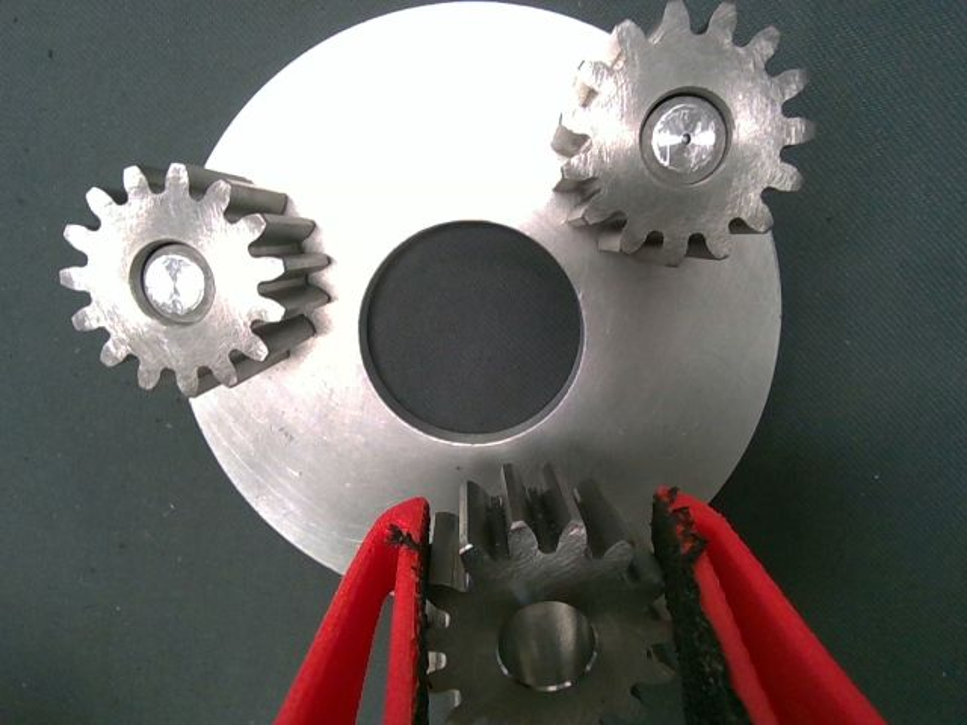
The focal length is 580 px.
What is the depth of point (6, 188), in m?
0.135
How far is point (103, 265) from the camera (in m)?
0.104
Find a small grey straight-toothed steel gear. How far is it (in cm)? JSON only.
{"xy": [676, 132], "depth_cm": 9.8}
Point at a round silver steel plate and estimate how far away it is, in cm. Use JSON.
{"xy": [411, 124], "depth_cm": 12.2}
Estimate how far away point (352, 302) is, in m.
0.130
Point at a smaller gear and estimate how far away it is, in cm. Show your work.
Pixel: (200, 265)
Edge pixels: (177, 382), (210, 170)
Apparent size = sqrt((210 - 177)^2 + (382 - 170)^2) = 215 px
Real size: about 4.0 cm
Depth = focal length * real size / apparent size = 580 * 4.0 / 215 = 10.8 cm
